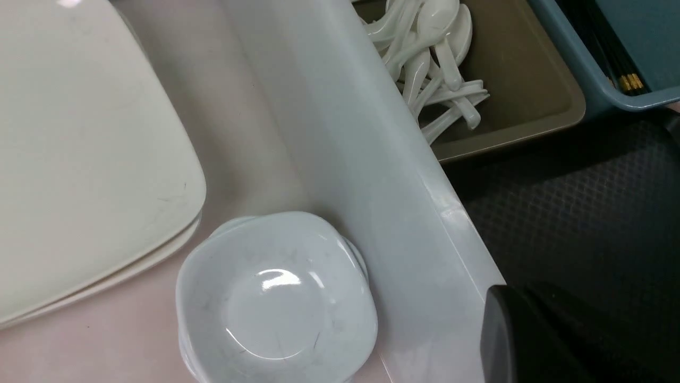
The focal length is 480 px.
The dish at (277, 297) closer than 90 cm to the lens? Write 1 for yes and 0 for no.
1

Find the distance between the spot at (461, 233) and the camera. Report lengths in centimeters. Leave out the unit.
26.7

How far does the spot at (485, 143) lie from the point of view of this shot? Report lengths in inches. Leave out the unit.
14.6

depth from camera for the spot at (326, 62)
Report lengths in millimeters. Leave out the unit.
323

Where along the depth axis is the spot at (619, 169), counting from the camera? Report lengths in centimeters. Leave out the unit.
51.6

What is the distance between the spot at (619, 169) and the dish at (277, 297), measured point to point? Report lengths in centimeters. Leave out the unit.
39.6

